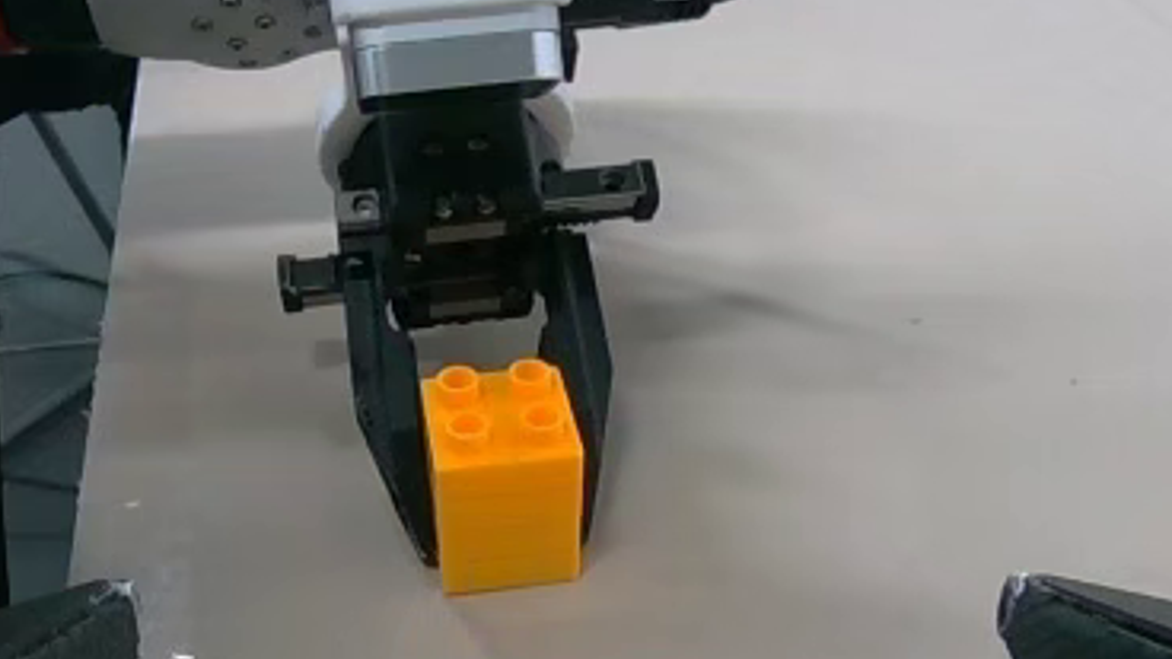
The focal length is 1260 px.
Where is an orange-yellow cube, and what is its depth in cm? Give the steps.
Location: (501, 428)
Endpoints: (497, 375), (519, 584)
Size in the image = sqrt((519 - 497)^2 + (584 - 375)^2) = 210 px
Actual size ≈ 4.5 cm
Depth = focal length * actual size / size in the image = 1260 * 4.5 / 210 = 27.0 cm
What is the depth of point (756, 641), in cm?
25.7
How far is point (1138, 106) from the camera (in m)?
0.414
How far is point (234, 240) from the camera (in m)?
0.389
